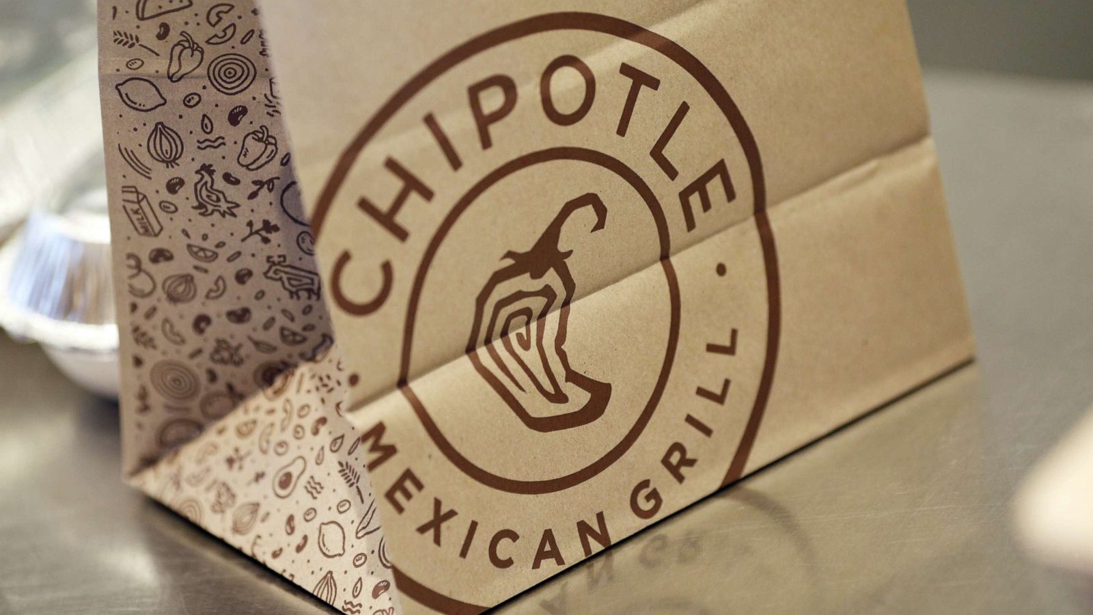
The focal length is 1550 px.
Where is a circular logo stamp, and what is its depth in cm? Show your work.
Position in the image: (549, 298)
Opposite edges: (496, 600), (597, 18)
Size in pixels = sqrt((597 - 496)^2 + (600 - 18)^2) = 591 px
True size ≈ 19.5 cm
Depth = focal length * true size / size in pixels = 1550 * 19.5 / 591 = 51.1 cm
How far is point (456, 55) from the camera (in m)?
0.481
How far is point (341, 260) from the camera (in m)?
0.473
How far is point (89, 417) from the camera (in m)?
0.693
